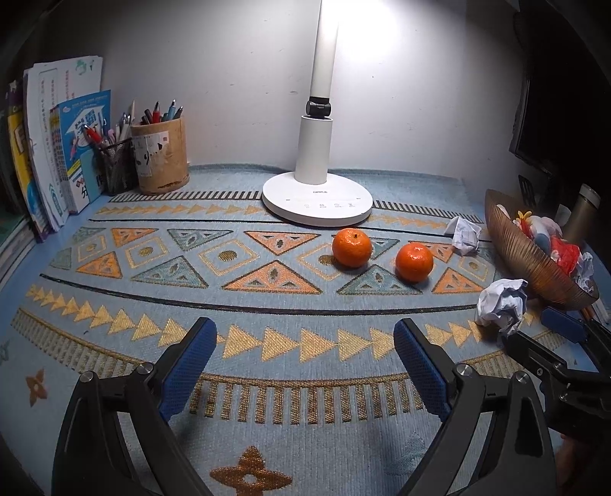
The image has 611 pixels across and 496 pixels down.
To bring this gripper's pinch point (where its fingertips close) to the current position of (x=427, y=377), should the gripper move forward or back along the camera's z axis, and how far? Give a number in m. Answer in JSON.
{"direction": "back", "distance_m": 0.059}

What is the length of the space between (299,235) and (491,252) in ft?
0.993

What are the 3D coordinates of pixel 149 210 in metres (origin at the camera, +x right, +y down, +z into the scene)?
(-0.227, -0.066, 0.290)

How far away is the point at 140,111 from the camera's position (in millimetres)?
308

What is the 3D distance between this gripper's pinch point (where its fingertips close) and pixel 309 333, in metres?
0.045

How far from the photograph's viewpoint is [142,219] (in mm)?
270

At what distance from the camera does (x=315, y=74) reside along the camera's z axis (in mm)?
249

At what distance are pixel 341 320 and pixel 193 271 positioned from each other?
143mm

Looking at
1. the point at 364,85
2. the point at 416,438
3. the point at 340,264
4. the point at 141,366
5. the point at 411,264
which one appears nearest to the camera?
the point at 141,366

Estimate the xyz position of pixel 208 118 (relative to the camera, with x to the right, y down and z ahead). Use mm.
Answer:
(-167, -240, 341)

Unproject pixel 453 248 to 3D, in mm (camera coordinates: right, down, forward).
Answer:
(209, -8, 278)

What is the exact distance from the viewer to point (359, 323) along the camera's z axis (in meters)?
0.179

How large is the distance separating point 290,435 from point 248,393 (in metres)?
0.038

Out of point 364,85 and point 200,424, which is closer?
point 200,424

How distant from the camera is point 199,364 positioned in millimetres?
87

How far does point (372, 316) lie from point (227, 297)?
122 mm

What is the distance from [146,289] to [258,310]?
11.1cm

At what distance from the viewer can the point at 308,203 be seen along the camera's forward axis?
0.962 feet

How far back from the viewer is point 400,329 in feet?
0.341

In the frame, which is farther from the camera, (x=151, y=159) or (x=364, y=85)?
(x=364, y=85)

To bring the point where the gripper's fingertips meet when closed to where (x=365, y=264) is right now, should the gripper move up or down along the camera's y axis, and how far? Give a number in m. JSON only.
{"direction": "up", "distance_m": 0.024}

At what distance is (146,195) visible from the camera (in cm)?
32.5

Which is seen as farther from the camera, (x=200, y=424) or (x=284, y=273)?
(x=284, y=273)

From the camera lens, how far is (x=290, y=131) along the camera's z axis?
36.5cm

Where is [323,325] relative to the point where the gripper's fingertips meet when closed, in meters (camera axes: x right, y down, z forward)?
(0.016, 0.020, 0.045)

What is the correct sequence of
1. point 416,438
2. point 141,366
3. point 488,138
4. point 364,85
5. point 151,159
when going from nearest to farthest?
point 141,366
point 416,438
point 151,159
point 364,85
point 488,138

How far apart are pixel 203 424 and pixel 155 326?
8.8 centimetres
